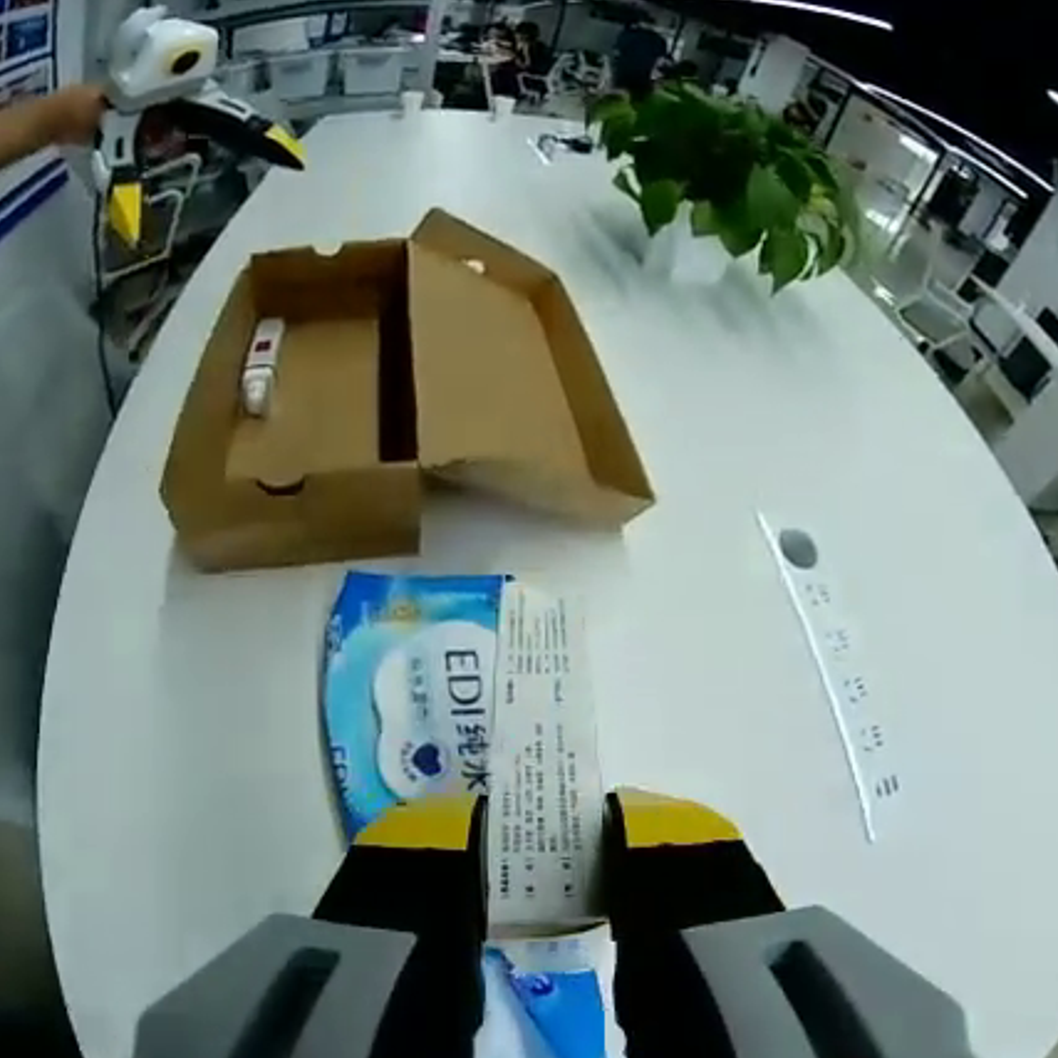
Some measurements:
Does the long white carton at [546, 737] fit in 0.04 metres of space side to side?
Yes.
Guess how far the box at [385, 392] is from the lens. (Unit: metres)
0.408 metres.
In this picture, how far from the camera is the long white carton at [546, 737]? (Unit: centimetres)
12.4 centimetres.
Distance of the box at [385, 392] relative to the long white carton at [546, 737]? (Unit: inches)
14.4 inches.
